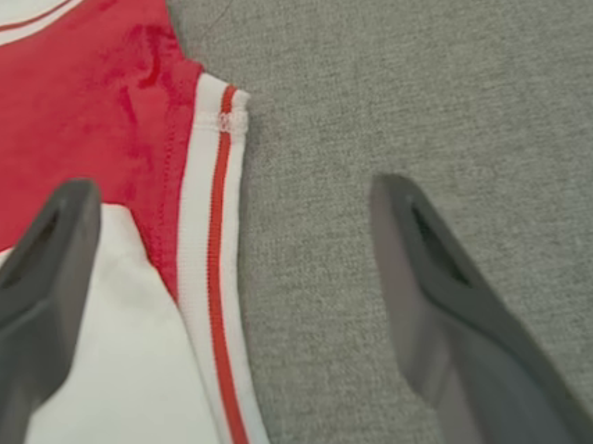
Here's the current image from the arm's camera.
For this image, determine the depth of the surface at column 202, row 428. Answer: around 159 mm
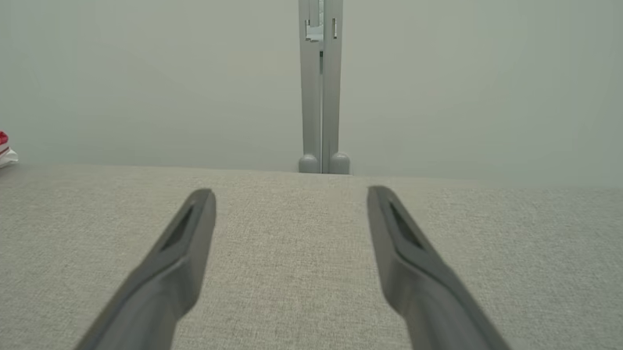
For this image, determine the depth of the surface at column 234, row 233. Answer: around 334 mm
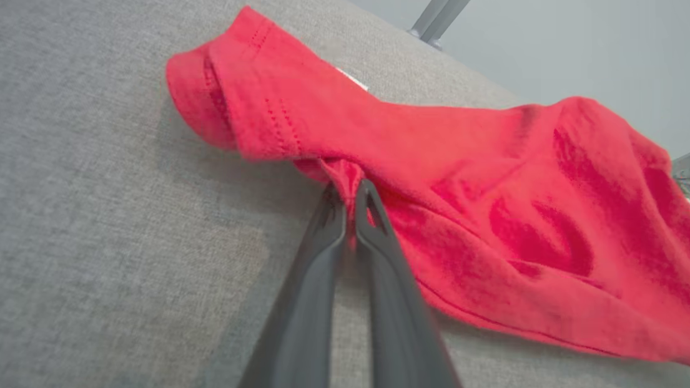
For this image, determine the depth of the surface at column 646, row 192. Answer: around 204 mm
